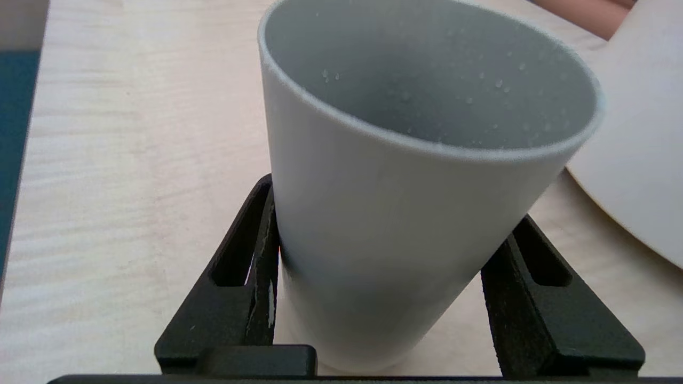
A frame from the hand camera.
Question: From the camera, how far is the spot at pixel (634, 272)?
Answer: 174 millimetres

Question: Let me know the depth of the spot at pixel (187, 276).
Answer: 136 millimetres

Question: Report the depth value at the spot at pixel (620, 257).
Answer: 180 millimetres

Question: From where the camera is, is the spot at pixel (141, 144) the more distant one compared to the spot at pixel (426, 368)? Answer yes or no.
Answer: yes

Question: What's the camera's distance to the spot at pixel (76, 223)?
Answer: 142 millimetres

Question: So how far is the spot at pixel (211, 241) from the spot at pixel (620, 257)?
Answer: 204 millimetres

